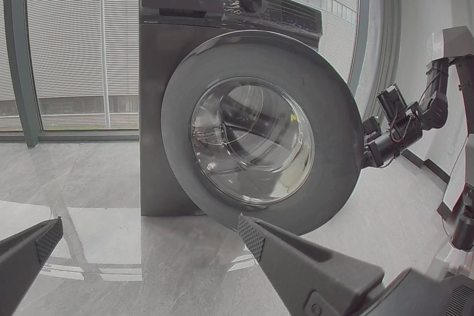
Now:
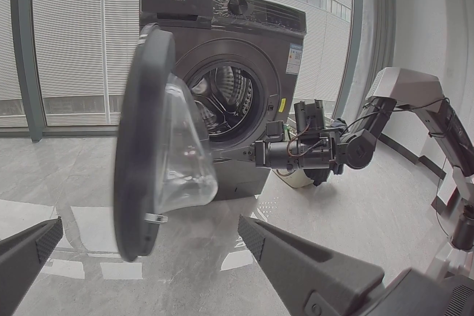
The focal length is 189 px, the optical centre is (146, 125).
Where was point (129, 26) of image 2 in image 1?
[129, 26]
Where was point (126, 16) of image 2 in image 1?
[126, 16]
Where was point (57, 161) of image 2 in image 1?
[53, 168]
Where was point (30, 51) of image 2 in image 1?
[24, 52]
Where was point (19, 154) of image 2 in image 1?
[14, 161]
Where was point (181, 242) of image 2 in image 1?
[184, 260]
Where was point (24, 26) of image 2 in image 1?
[18, 26]
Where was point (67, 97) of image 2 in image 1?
[64, 100]
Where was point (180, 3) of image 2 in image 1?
out of view
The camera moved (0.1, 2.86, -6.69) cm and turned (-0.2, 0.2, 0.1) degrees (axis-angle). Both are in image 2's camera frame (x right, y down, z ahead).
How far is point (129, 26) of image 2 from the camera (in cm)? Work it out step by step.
Same point in image 1: (129, 26)
Lens distortion: too large to triangulate
Estimated depth ≈ 115.9 cm
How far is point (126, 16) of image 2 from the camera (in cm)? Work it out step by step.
Same point in image 1: (126, 16)
Lens distortion: too large to triangulate
Estimated depth ≈ 113.2 cm
